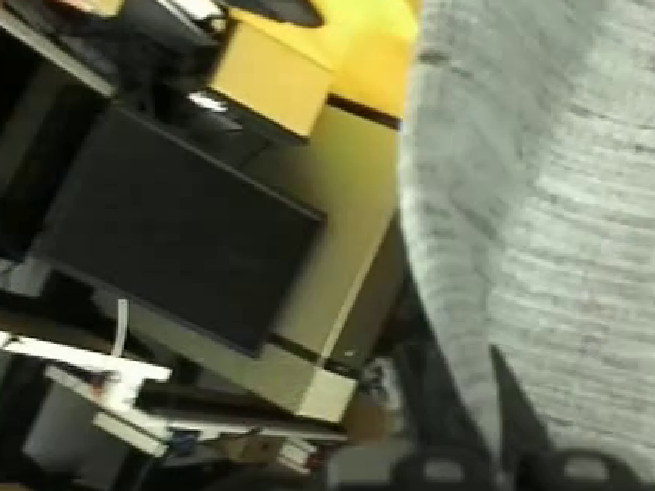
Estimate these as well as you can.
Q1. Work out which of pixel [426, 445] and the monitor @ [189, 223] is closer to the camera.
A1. pixel [426, 445]

